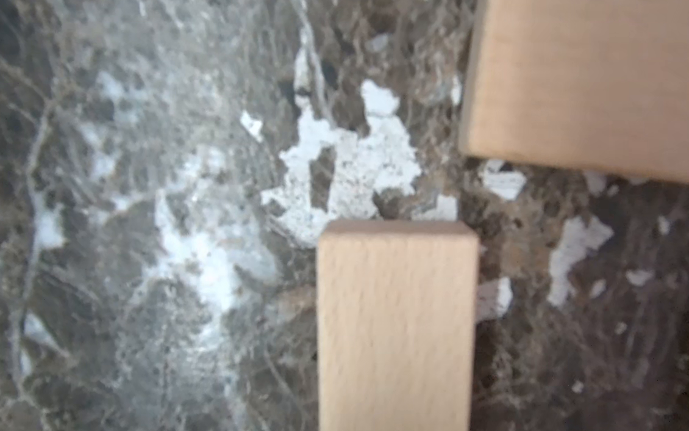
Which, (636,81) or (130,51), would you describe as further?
(130,51)

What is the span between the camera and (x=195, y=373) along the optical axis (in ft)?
0.322

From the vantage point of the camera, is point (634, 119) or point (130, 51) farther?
point (130, 51)

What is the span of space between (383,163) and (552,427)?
2.75 inches

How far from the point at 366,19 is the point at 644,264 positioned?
0.076 m

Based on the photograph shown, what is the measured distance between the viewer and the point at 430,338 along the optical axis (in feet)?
0.244

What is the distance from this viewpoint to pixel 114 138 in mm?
93

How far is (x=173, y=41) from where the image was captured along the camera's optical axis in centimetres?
8.8

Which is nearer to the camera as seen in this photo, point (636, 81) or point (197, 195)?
point (636, 81)

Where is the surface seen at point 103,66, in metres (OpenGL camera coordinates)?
(-0.048, 0.028, -0.091)

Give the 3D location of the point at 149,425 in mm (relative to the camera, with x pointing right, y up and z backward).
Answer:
(-46, -47, -102)

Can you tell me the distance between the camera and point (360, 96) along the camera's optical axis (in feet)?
0.278

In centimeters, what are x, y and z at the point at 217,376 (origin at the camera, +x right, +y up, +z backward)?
(-2.9, -3.5, -9.8)

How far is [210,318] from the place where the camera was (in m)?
0.096

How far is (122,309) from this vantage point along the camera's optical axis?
0.098 metres

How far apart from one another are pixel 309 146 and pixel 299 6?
0.025m

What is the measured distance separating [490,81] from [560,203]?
0.031 meters

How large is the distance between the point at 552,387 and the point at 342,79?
0.079m

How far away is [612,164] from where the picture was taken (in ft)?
0.220

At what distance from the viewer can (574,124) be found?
6.7 cm

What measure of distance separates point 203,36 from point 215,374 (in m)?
0.068
